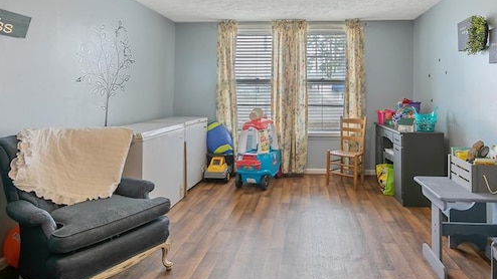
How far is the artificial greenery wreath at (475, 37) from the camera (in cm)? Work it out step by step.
Opposite edges: (479, 15), (474, 54)
Physical span ≈ 36.5 cm
Apparent span = √((479 - 474)² + (54 - 15)²) = 39 px
Focal length ≈ 340 px
Depth = focal length · physical span / apparent span = 340 · 36.5 / 39 = 318.2 cm
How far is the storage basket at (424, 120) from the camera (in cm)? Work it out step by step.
Opposite edges: (434, 109), (434, 131)
Physical span ≈ 26.8 cm
Apparent span = 131 - 109 = 22 px
Depth = focal length · physical span / apparent span = 340 · 26.8 / 22 = 414.2 cm
